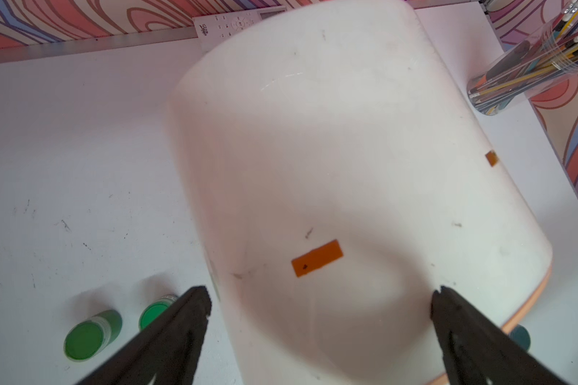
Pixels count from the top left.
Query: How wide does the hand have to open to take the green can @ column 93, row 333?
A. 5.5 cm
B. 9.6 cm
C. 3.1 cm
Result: C
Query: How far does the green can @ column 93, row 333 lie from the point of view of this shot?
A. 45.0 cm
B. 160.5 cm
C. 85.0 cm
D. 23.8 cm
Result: D
